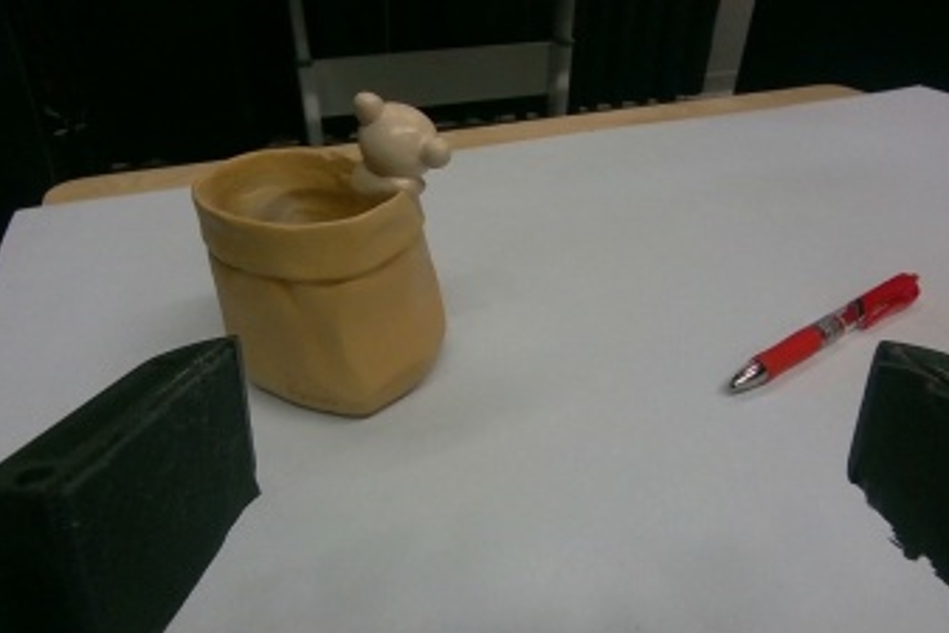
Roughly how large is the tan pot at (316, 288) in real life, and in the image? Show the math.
True size ~ 10.8 cm
Edge pixels: (293, 151), (361, 415)
Size in pixels = sqrt((361 - 293)**2 + (415 - 151)**2) = 273 px
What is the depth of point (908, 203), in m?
0.40
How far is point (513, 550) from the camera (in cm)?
18.7
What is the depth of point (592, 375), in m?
0.25
